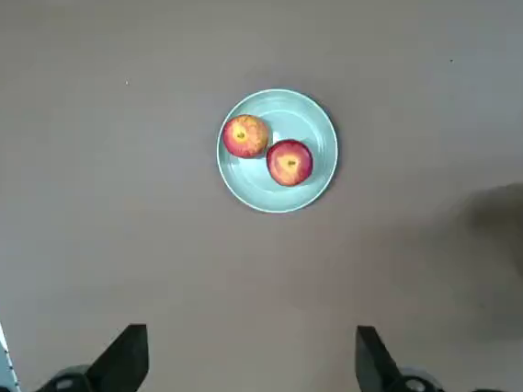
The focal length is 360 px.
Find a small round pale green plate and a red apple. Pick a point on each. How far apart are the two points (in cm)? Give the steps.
Small round pale green plate: at (292, 116), depth ≈ 58.3 cm
Red apple: at (288, 155), depth ≈ 54.1 cm
Offset in the image plane ≈ 7.3 cm
Depth offset = 58.3 - 54.1 = 4.2 cm
Total distance = √(offset in the image plane² + depth offset²) = √(7.3² + 4.2²) = 8.4 cm
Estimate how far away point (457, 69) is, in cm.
54.2
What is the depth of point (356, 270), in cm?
61.7
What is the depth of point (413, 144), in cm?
57.0
